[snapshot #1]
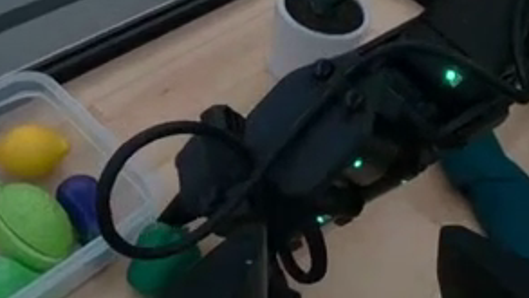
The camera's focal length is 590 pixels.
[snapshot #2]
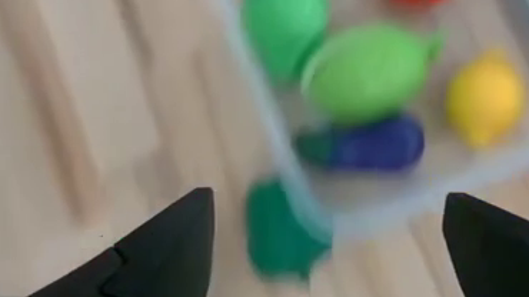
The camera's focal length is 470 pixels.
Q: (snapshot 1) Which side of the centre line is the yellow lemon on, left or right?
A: left
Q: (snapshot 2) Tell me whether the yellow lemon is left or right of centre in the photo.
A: right
